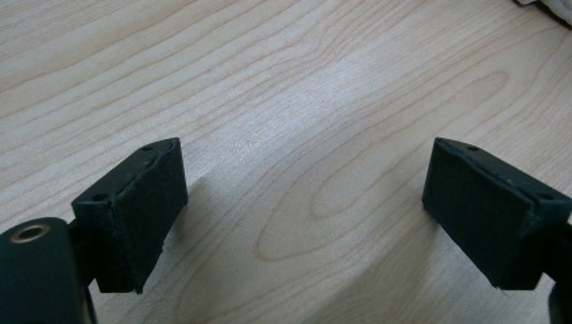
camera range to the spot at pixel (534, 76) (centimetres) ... 12.5
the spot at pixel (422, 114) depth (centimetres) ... 11.7
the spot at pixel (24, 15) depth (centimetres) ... 13.3
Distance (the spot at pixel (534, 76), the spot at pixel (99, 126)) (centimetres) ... 18.1
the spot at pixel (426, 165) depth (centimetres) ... 10.8
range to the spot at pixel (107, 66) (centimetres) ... 12.2
